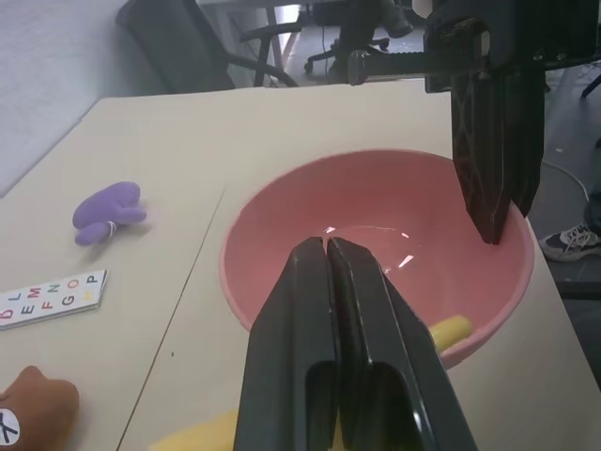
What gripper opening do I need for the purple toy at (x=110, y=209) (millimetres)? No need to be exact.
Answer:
95 mm.
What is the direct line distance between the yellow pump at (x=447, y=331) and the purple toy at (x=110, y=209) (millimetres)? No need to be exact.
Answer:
500 mm.
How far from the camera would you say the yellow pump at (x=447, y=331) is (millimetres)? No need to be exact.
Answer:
106 mm.
